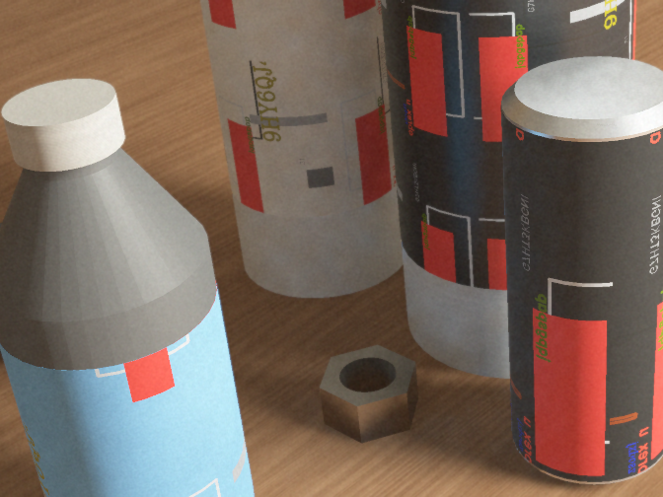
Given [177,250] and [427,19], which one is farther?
[427,19]

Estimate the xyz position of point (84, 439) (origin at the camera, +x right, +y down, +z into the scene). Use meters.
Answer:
(-0.069, 0.053, 0.335)

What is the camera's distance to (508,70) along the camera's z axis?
388mm

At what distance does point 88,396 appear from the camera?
326mm

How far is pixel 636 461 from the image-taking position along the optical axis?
39.2cm

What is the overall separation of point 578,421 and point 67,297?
0.168 meters

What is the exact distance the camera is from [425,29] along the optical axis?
1.291 feet

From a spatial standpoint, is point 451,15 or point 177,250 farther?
point 451,15

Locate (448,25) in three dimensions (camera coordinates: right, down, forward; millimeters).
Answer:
(38, -72, 387)

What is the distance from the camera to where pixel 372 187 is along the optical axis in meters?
0.496

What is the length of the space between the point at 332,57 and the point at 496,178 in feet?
0.297

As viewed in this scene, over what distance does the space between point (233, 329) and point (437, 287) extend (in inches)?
3.86

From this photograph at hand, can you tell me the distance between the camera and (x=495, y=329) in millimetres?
443

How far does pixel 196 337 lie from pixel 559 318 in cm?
11.1

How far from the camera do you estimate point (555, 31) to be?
383 mm

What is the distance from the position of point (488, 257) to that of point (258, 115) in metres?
0.112

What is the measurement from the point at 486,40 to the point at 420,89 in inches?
1.29

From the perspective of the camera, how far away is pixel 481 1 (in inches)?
14.89

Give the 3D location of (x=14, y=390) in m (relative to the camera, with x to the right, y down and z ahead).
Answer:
(-0.091, 0.041, 0.344)

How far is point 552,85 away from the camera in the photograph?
35.3cm
